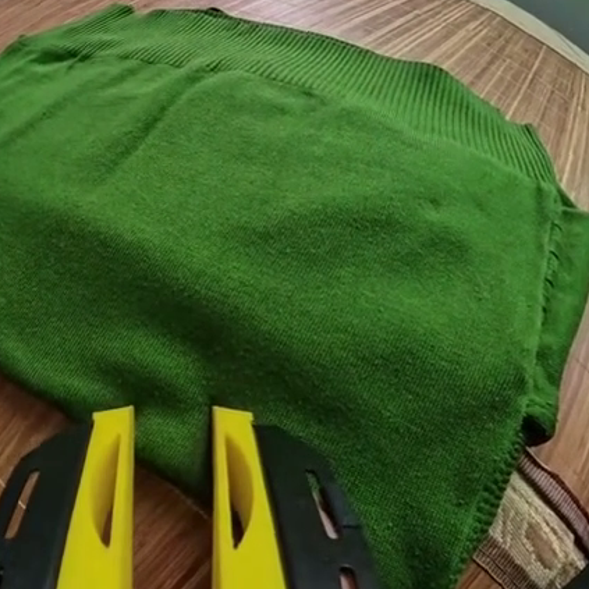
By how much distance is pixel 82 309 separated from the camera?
0.564 feet

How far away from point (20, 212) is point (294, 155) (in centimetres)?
16.0

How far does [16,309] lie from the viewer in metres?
0.17

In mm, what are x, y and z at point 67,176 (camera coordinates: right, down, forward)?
(-126, -79, 208)

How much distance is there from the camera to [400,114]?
26.4cm

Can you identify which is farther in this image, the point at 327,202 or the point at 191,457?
the point at 327,202

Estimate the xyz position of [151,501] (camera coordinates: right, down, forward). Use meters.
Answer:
(-0.061, 0.090, 0.146)

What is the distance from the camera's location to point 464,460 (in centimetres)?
15.6

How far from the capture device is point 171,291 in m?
0.17

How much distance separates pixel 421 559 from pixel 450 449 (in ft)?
0.16

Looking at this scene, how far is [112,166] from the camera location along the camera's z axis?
215 millimetres

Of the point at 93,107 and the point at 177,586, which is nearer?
the point at 177,586

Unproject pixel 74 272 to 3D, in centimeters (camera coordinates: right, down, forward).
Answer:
(-10.8, -1.7, 17.9)

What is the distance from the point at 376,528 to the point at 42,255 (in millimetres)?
211

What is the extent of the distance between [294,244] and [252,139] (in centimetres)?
8.0

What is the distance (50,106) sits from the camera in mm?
247

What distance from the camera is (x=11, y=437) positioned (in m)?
0.15

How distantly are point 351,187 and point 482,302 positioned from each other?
0.283 feet

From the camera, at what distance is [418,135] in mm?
253

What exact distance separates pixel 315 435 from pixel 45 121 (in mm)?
273

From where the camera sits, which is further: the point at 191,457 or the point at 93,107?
the point at 93,107
